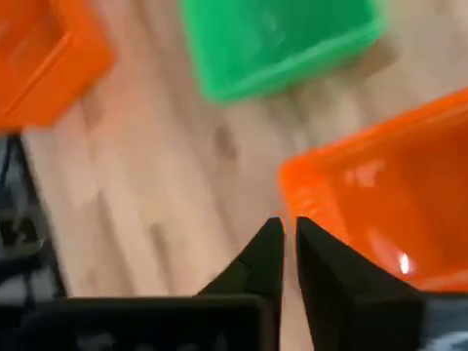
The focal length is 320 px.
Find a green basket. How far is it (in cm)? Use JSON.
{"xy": [266, 43], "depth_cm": 25.2}
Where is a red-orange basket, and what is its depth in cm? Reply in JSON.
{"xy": [32, 55], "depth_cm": 33.4}
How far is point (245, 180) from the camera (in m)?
0.266
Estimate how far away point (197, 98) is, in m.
0.283
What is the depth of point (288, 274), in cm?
25.3
